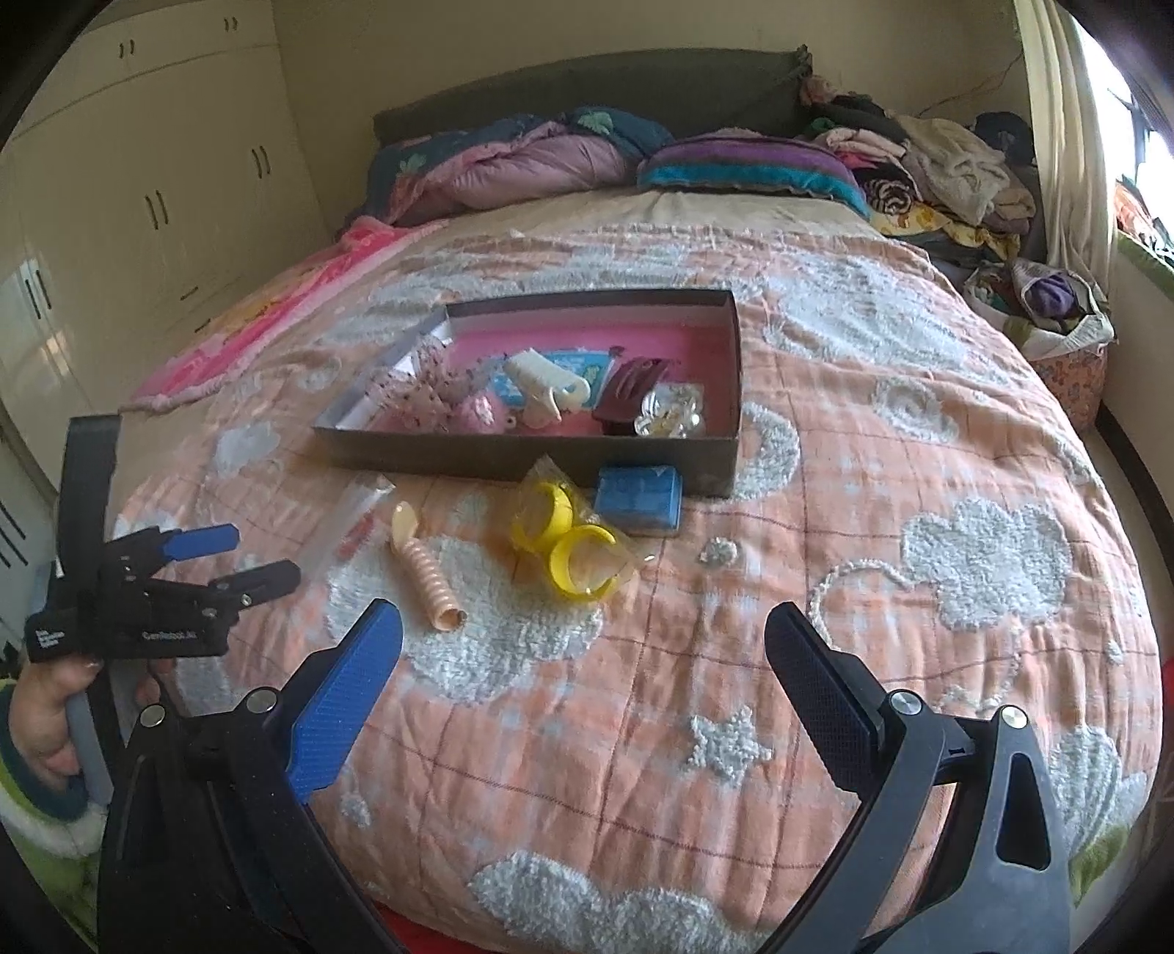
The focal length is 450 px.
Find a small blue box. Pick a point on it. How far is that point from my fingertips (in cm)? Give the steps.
Where the fingertips would meet: pixel (587, 605), depth ≈ 12.9 cm
Small blue box: pixel (633, 498), depth ≈ 22.3 cm
Ahead = object depth - fingertip depth = 22.3 - 12.9 = 9.4 cm
Right of the fingertips ≈ 2.4 cm
Down from the fingertips ≈ -2.8 cm
Straight-line distance = sqrt(ahead^2 + right^2 + down^2) = sqrt(9.4^2 + 2.4^2 + (-2.8)^2) = 10.1 cm
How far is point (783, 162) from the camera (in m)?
0.865
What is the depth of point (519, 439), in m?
0.244
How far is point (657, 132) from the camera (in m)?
1.072
